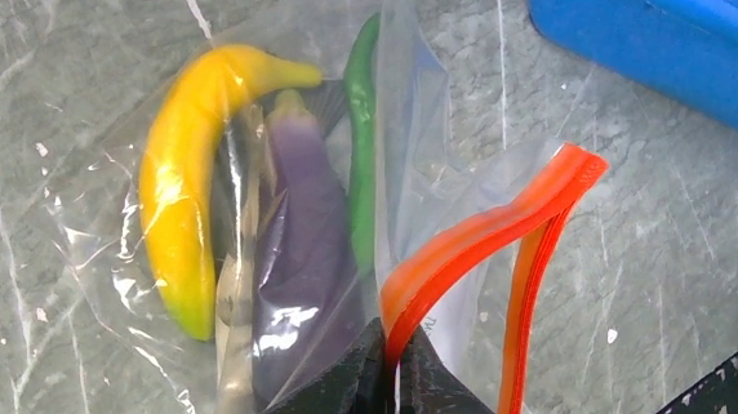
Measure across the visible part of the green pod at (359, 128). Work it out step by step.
True size ≈ 14.2 cm
Endpoints: (357, 262), (362, 28)
Apparent size = sqrt((362 - 357)^2 + (262 - 28)^2) = 234 px
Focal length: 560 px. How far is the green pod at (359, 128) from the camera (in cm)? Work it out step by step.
Distance from the camera = focal length * true size / apparent size = 560 * 14.2 / 234 = 34.0 cm
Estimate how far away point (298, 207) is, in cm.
30.0
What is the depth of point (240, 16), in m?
0.310
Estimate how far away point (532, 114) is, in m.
0.380
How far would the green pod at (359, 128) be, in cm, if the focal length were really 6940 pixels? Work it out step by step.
Distance from the camera = focal length * true size / apparent size = 6940 * 14.2 / 234 = 421.1 cm
